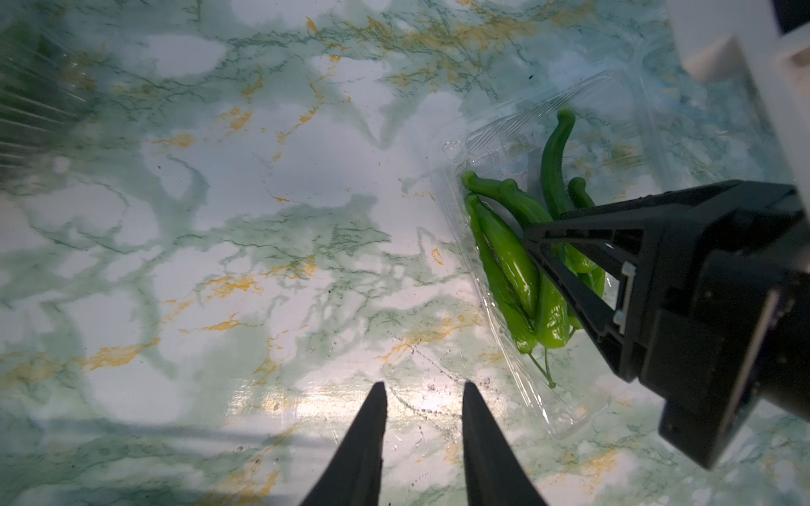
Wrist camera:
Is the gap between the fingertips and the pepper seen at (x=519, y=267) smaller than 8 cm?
no
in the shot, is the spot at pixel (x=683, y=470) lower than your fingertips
Yes.
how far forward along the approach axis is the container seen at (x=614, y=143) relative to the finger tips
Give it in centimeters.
It's 16.9 cm.
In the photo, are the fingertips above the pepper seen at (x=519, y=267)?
No.
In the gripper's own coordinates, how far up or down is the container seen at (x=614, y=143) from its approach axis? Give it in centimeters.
Shift 4.9 cm up.
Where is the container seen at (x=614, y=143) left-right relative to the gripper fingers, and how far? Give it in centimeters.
About 15.4 cm right.
